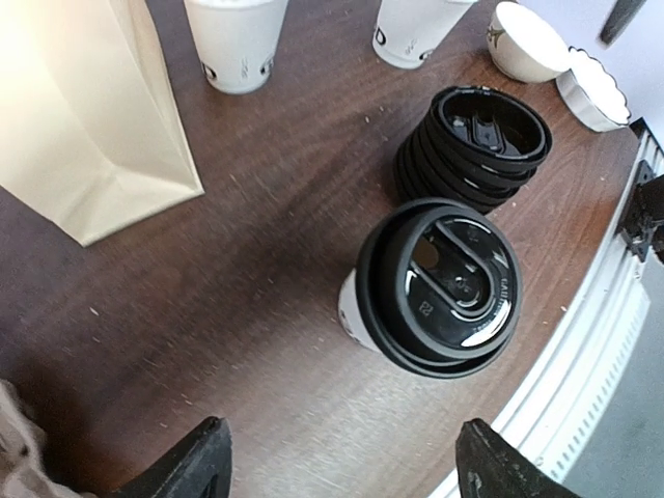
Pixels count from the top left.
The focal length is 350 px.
[request] Gripper yanks the cup sideways, camera view: which way does it go, left or right?
[reply] right
[request] To tow the brown paper bag near x=95, y=156 further from the centre of the photo, which side of it should the rope be tied to, left or right?
[reply] left
[request] A hand reaching in from which edge of the photo is more likely to knock the brown paper bag near x=95, y=156, left or right?
[reply] left
